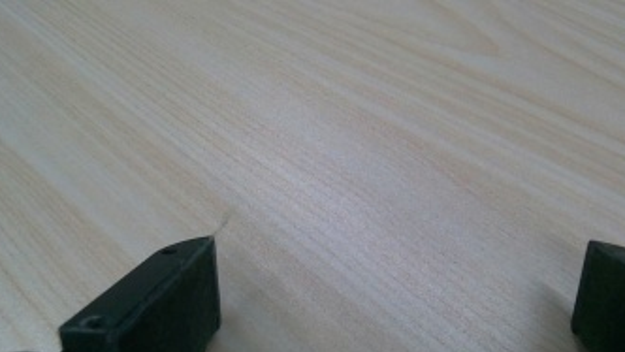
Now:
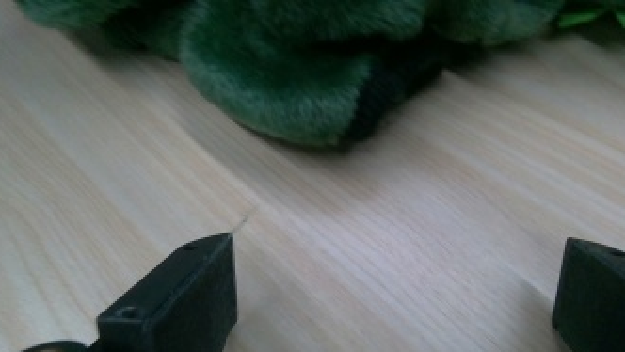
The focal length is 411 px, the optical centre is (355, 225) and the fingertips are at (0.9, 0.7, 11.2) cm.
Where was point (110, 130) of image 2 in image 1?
[52, 118]
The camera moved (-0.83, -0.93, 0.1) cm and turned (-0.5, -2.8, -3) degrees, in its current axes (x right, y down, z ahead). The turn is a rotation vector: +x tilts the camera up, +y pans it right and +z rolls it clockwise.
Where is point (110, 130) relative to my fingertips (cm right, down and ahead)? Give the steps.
Same point in image 1: (52, 118)
Lens distortion: small
Corrected for the turn = (52, 118) rotated by (0.5, 2.8, 3) degrees = (87, 103)
Shift in y = 103 - 130 = -27 px
Pixels from centre = 103 - 225 = -122 px
Depth = (focal length * move down - pixels from centre * move ahead) / shift = (411 * (-0.93) - (-122) * 0.1) / (-27) = (-382.23 - (-12.2)) / (-27) = -370.03 / (-27) = 13.7 cm
Right of the camera = (x - centre x) * depth / focal length = (110 - 355) * 13.7 / 411 = -8.2 cm
Down from the camera = (y - centre y) * depth / focal length = (130 - 225) * 13.7 / 411 = -3.2 cm
From the fingertips = (right, down, depth) - fingertips = (-8.2, -3.2, 13.7) - (0.9, 0.7, 11.2) = (-9.1, -3.9, 2.5) cm
Between the fingers? no
